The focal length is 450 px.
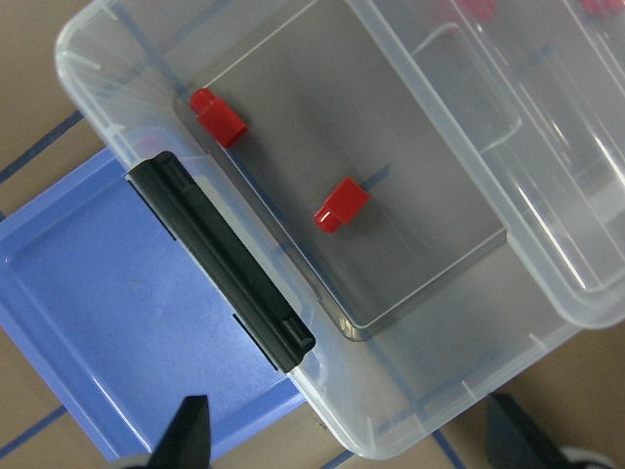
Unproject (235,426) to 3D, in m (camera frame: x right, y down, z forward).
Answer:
(-0.089, 0.213, 0.500)

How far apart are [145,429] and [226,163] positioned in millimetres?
315

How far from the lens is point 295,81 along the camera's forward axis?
18.41 inches

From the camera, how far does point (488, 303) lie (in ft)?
1.645

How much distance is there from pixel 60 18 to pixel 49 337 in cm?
33.7

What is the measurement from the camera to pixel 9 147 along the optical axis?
1.557ft

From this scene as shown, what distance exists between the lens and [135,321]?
0.498 m

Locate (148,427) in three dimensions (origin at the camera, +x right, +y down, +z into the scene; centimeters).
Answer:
(-19.1, 22.0, 51.3)

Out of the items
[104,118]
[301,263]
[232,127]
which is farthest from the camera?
[301,263]

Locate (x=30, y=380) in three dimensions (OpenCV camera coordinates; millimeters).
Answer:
(-321, 165, 506)

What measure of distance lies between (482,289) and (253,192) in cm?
27.3

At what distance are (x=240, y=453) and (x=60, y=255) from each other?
0.300 m

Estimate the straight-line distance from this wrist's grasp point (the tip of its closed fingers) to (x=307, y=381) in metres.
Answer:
0.177

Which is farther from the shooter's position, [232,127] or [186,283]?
[186,283]

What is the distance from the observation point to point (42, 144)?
47.5 centimetres

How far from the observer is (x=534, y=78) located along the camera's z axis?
467 mm

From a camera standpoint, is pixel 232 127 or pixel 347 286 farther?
pixel 347 286

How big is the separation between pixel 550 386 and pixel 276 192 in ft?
1.251

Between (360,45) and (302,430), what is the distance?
0.428 metres

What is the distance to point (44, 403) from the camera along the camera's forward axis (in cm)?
50.9

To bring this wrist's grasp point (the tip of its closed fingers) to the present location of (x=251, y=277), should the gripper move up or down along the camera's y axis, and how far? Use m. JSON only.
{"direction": "up", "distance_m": 0.027}

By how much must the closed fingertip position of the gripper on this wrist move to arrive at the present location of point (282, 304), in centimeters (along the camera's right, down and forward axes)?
(-3.7, -0.7, 16.9)

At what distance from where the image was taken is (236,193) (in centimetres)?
47.4

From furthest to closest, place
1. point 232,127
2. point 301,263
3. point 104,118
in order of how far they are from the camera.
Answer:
point 301,263 → point 232,127 → point 104,118

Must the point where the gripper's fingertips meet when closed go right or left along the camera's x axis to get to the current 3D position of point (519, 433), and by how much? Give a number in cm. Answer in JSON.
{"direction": "right", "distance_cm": 4.2}

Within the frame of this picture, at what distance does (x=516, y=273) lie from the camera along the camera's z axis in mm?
498

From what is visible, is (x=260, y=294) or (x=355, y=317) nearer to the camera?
(x=260, y=294)
